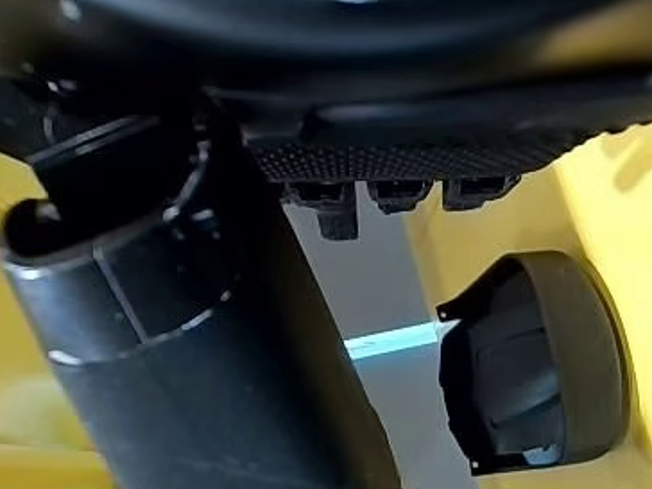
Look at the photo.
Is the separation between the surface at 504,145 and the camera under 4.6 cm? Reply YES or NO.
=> NO.
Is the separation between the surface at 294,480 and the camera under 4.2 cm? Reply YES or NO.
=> NO.
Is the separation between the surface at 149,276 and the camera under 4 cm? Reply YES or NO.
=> NO.
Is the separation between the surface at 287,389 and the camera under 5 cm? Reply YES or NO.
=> NO.
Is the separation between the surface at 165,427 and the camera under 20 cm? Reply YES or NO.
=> YES.
